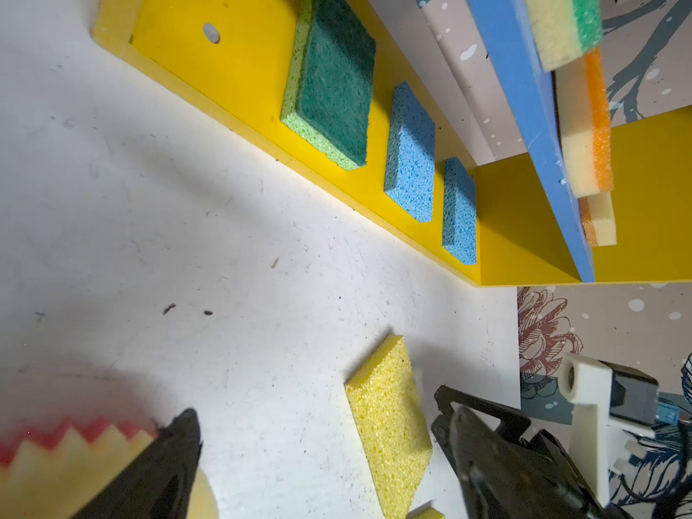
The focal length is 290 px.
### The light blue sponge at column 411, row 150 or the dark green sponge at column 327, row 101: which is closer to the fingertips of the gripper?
The dark green sponge

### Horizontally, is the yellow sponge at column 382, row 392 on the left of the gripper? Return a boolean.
False

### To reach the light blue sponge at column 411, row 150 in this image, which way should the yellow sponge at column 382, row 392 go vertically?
Up

